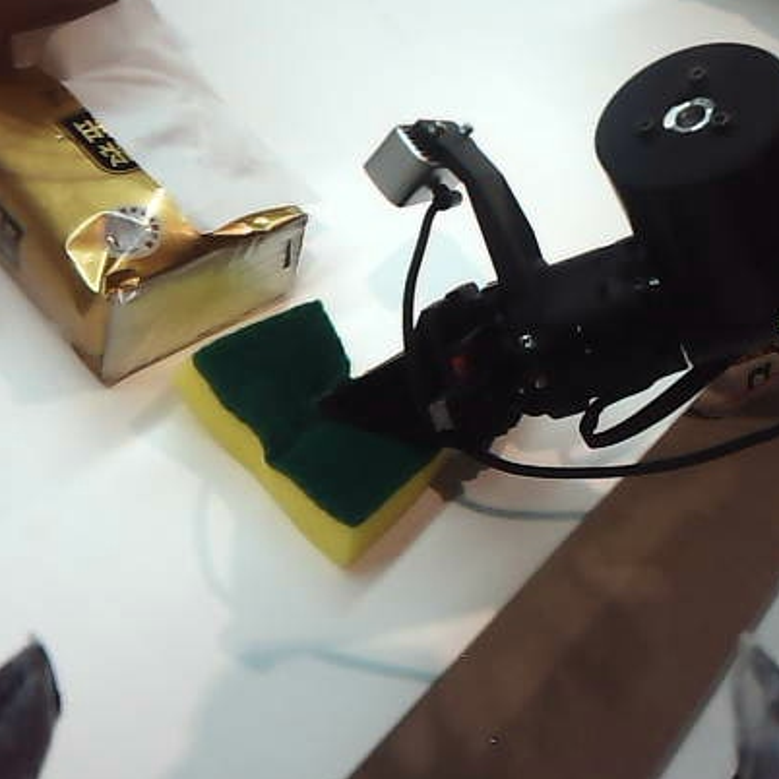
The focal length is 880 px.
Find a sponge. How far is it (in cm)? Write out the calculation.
Location: (342, 479)
Opposite edges: (234, 331), (393, 522)
Apparent size = sqrt((393 - 234)^2 + (522 - 331)^2) = 249 px
Physical size: about 10.4 cm
Depth = focal length * physical size / apparent size = 880 * 10.4 / 249 = 36.8 cm
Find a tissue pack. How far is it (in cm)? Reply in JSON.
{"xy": [101, 247], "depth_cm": 34.3}
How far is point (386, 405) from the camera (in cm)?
35.6
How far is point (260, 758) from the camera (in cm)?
30.0
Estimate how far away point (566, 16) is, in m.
0.702
